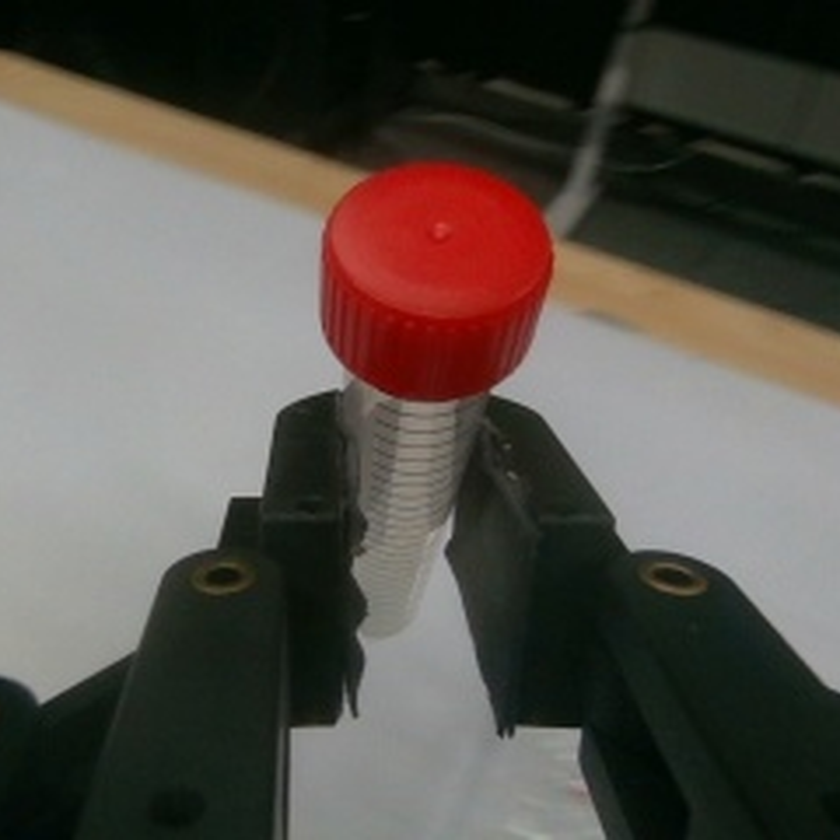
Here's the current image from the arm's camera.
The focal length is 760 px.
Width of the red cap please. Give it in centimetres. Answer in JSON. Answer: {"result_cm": 1.7}
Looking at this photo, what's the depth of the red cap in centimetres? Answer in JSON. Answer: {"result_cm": 5.9}
